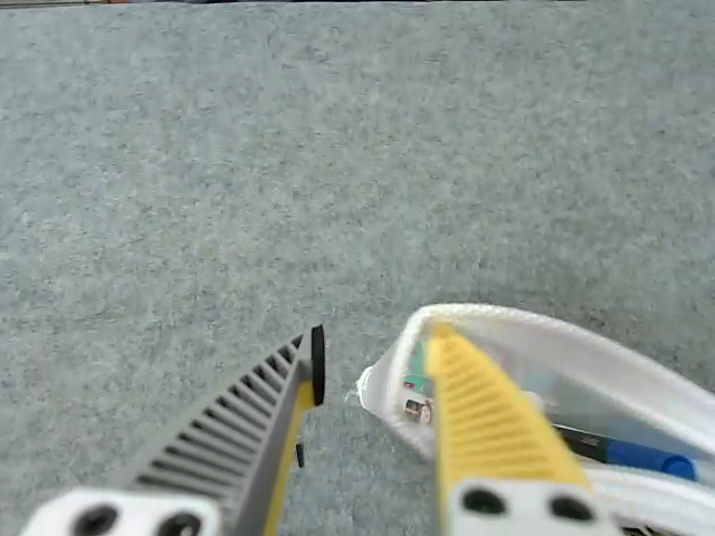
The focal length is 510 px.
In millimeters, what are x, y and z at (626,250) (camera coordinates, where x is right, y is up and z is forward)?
(202, 8, 367)

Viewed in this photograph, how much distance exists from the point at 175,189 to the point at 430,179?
0.615ft

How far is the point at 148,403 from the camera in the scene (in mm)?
307

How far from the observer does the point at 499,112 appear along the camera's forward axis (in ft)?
1.349

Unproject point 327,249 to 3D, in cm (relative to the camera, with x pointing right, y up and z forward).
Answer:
(-1.2, 0.9, 35.4)

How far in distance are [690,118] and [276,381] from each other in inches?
17.91

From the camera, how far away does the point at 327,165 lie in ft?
1.253

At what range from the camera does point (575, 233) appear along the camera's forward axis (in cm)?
37.0

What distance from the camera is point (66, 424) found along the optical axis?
300 millimetres

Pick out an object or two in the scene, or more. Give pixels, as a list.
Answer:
- blue pen (637, 456)

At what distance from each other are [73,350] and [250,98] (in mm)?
224

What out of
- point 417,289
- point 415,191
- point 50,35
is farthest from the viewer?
point 50,35

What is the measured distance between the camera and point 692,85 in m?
0.435

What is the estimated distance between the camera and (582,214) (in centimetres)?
37.6

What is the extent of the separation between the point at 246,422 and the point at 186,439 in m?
0.011

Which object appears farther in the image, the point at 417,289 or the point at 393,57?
the point at 393,57

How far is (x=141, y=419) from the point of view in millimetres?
303

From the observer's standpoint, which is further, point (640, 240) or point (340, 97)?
point (340, 97)
